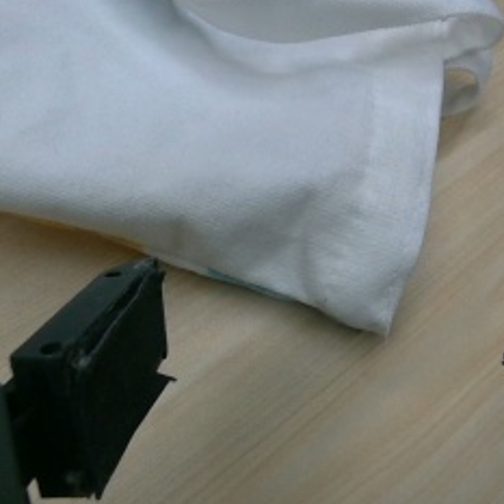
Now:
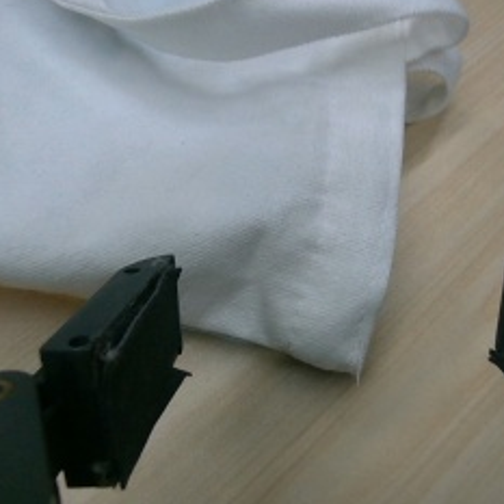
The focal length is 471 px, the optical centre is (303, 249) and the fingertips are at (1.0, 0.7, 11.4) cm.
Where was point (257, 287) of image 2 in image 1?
[300, 245]
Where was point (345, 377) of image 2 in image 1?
[372, 336]
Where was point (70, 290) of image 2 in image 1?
[130, 234]
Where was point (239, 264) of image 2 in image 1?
[287, 222]
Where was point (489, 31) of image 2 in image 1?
out of view
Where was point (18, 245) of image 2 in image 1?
[90, 185]
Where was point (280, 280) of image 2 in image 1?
[323, 239]
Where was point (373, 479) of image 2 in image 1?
[390, 431]
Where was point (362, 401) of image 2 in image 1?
[384, 361]
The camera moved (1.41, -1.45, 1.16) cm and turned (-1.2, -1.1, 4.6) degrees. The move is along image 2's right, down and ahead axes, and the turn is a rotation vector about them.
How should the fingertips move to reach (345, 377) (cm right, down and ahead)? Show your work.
In image 1: (372, 336)
Lens distortion: small
Without the rotation = (372, 336) rotated by (1.2, 1.1, -4.6) degrees = (387, 320)
Parallax in y = 320 - 377 = -57 px
Pixels from centre = 320 - 249 = 71 px
Depth = (focal length · move down - pixels from centre · move ahead) / parallax = (471 · (-1.45) - 71 · 1.16) / (-57) = (-682.95 - 82.36) / (-57) = -765.31 / (-57) = 13.4 cm
Right of the camera = (x - centre x) · depth / focal length = (345 - 303) · 13.4 / 471 = 1.2 cm
Down from the camera = (y - centre y) · depth / focal length = (377 - 249) · 13.4 / 471 = 3.6 cm
Offset = (right, down, depth) - fingertips = (1.2, 3.6, 13.4) - (1.0, 0.7, 11.4) = (0.2, 2.9, 2.0) cm
Would closing now pinch that exact spot? no
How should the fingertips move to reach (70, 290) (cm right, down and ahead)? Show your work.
In image 1: (130, 234)
Lens distortion: small
Without the rotation = (130, 234) rotated by (1.2, 1.1, -4.6) degrees = (139, 238)
Parallax in x = 139 - 70 = 69 px
Pixels from centre = 139 - 303 = -164 px
Depth = (focal length · move right - pixels from centre · move ahead) / parallax = (471 · 1.41 - (-164) · 1.16) / 69 = (664.11 - (-190.24)) / 69 = 854.35 / 69 = 12.4 cm
Right of the camera = (x - centre x) · depth / focal length = (70 - 303) · 12.4 / 471 = -6.1 cm
Down from the camera = (y - centre y) · depth / focal length = (290 - 249) · 12.4 / 471 = 1.1 cm
Offset = (right, down, depth) - fingertips = (-6.1, 1.1, 12.4) - (1.0, 0.7, 11.4) = (-7.1, 0.4, 1.0) cm
Would closing now pinch that exact spot? no
